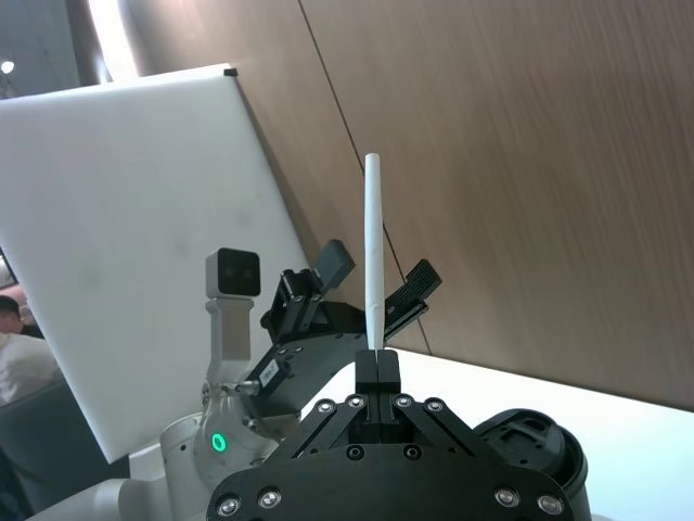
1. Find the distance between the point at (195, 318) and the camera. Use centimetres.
About 84.8 cm.
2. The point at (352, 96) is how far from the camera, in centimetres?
About 63.1 cm.
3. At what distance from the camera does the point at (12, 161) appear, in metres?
About 0.703 m.
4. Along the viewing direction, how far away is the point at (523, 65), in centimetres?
About 40.4 cm.
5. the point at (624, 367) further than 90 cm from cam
No.
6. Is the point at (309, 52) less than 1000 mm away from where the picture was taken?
Yes.
